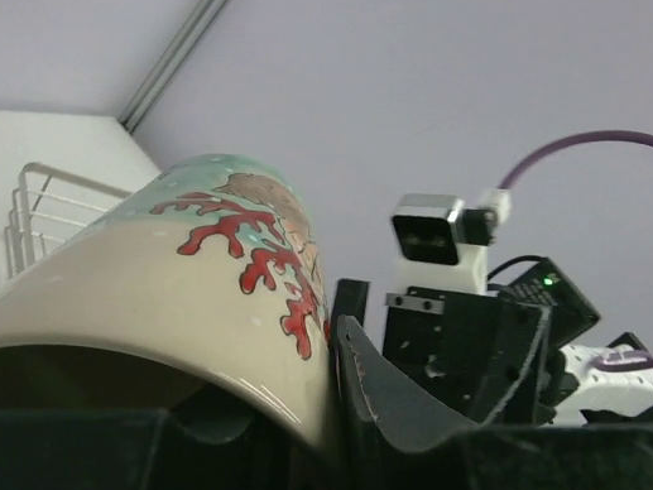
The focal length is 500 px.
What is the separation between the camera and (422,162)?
0.830 m

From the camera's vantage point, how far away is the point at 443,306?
0.309 meters

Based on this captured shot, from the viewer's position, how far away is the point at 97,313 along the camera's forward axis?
0.082 m

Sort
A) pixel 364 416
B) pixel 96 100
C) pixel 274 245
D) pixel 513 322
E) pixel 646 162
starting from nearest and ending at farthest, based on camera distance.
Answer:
pixel 364 416 < pixel 274 245 < pixel 513 322 < pixel 646 162 < pixel 96 100

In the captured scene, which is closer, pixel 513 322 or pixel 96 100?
pixel 513 322

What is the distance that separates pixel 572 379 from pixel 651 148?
46.8 cm

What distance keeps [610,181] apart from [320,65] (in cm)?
49.6

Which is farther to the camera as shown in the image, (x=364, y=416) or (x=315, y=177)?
(x=315, y=177)

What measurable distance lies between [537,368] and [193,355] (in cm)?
24.0

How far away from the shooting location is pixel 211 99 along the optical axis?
93.0 centimetres

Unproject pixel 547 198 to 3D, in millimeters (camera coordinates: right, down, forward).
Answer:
(344, -71, 780)

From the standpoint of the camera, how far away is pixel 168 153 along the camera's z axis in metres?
0.980

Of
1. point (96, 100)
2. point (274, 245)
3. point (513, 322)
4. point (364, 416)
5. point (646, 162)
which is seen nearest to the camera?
point (364, 416)

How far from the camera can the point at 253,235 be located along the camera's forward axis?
0.394 ft

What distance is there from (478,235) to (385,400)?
24.1 cm

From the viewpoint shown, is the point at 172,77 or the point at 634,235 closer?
the point at 634,235

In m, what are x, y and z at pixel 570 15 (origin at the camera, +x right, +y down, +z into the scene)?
(0.350, -0.328, 0.726)

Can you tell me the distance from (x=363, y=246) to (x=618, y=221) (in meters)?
0.401

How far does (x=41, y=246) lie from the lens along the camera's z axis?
590mm

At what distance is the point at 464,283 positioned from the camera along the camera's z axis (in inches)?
12.48

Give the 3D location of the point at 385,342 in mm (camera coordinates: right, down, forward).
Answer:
(40, 67, 336)

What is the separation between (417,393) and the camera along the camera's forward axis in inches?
3.42

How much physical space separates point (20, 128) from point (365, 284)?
25.24 inches
